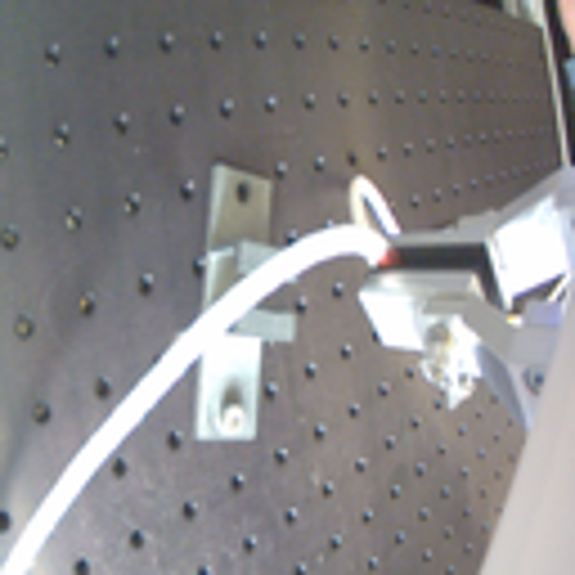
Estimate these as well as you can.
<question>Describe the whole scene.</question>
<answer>A dark metal surface covered in a regular grid of holes fills most of the view. A thick white cable curves across it, passing over a flat silver metal piece fixed to the surface. The cable leads to a bright, partly overexposed metal assembly on the right.</answer>
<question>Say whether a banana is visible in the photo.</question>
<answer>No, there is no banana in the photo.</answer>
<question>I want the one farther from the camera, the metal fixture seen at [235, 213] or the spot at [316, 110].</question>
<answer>The spot at [316, 110]</answer>
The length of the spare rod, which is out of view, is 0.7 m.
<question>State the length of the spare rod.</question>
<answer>The spare rod is 0.7 m long.</answer>
